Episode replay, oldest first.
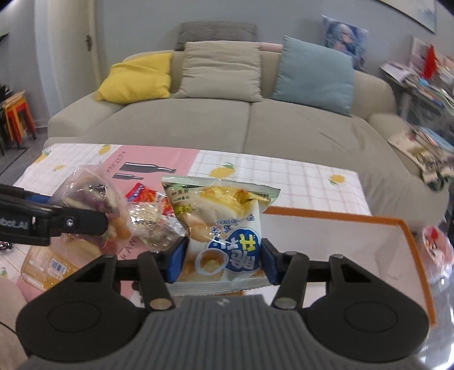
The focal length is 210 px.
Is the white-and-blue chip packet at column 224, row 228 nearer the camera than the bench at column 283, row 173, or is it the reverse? the white-and-blue chip packet
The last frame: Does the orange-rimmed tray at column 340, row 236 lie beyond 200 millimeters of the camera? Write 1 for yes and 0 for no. 1
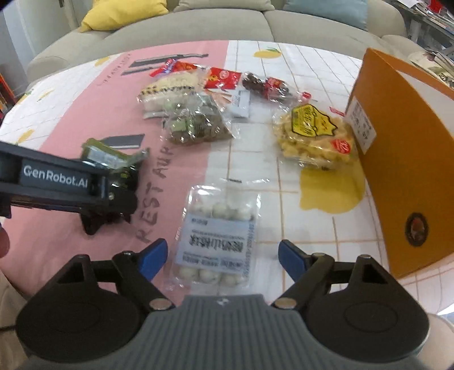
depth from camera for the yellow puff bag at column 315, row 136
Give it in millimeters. about 190 millimeters
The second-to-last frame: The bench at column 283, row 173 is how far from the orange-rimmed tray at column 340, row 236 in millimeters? about 275 millimeters
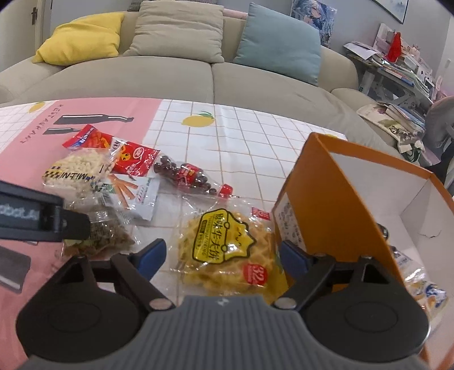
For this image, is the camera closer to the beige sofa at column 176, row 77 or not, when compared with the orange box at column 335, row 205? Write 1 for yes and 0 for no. 0
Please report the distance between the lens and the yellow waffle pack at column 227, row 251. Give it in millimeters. about 171 millimeters
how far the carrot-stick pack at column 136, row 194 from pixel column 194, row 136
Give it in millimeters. about 165 millimeters
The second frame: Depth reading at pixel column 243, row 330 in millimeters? about 43 millimeters
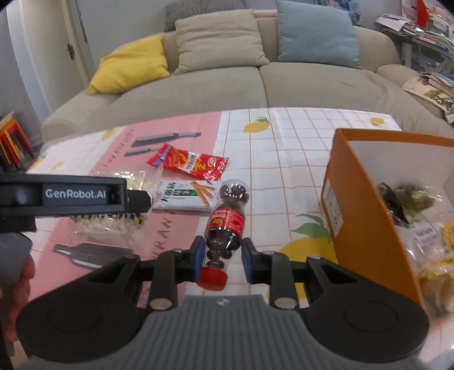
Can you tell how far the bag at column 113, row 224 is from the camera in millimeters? about 139 millimeters
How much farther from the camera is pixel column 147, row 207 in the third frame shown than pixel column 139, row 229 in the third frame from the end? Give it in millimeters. 40 millimeters
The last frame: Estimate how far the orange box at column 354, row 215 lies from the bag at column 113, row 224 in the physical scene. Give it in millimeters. about 206 millimeters
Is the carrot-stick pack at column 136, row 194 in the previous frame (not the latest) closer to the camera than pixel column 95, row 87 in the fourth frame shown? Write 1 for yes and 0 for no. 1
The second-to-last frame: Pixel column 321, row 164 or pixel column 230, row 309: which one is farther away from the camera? pixel column 321, row 164
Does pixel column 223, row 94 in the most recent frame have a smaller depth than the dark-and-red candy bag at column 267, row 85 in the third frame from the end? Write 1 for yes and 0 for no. 0
